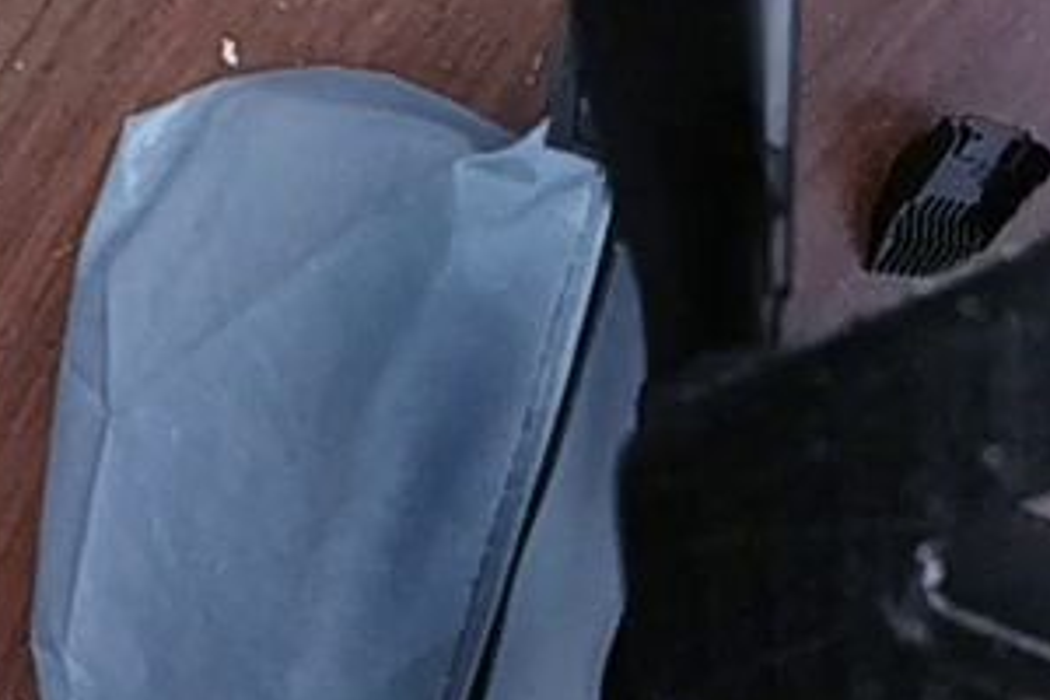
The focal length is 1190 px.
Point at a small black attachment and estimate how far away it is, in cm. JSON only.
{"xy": [967, 173], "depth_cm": 33.4}
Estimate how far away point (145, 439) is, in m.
0.18
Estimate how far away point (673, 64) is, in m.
0.06
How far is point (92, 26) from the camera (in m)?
0.19
